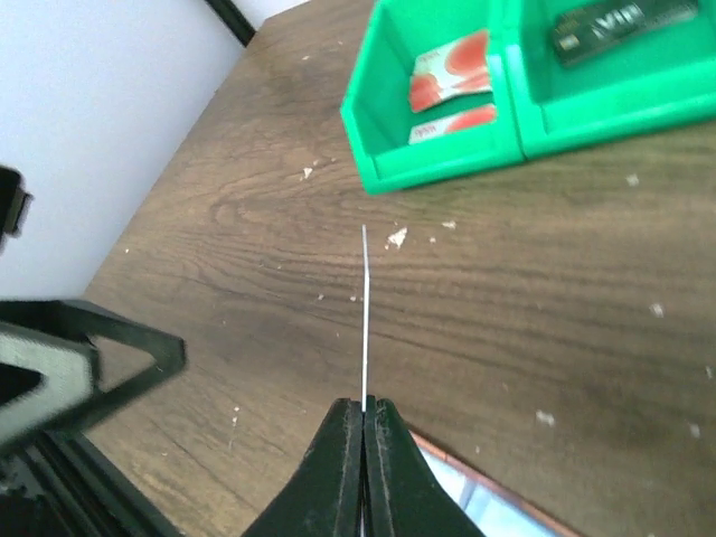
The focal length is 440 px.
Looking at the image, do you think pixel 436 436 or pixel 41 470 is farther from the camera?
pixel 41 470

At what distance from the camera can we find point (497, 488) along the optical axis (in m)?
0.215

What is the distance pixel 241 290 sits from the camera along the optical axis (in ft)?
1.370

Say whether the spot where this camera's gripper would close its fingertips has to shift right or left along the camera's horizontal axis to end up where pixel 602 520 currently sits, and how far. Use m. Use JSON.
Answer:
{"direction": "right", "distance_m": 0.107}

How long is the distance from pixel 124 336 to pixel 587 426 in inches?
8.69

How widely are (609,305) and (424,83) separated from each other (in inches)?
10.07

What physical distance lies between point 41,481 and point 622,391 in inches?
20.25

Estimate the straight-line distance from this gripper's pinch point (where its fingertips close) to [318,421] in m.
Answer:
0.214

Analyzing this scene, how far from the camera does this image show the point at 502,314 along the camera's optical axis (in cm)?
26.2

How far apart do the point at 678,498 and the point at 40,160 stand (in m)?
0.776

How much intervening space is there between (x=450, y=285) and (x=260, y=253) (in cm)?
21.1

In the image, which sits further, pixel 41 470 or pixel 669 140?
pixel 41 470

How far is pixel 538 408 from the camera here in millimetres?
226

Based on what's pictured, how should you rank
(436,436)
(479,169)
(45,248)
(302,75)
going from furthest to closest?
(45,248)
(302,75)
(479,169)
(436,436)

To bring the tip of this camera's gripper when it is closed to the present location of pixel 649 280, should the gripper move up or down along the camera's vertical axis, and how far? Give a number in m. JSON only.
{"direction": "up", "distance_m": 0.028}

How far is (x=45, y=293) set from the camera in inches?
25.26

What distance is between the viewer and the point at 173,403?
387 mm

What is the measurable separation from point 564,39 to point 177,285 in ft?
1.434

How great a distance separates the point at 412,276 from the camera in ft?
1.028

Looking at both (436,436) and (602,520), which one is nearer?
(602,520)

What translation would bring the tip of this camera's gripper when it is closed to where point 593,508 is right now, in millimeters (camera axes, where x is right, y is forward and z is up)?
(105, 98, -73)

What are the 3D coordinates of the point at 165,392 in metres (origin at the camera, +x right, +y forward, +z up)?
(-0.177, 0.403, -0.115)

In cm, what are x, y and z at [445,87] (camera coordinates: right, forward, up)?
(7.8, 37.4, 15.6)

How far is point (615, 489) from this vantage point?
19.2 centimetres

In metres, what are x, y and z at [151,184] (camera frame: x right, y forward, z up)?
(-0.349, 0.741, 0.144)

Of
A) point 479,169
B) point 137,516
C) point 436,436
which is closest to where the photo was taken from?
point 436,436

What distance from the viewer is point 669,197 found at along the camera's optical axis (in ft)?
0.796
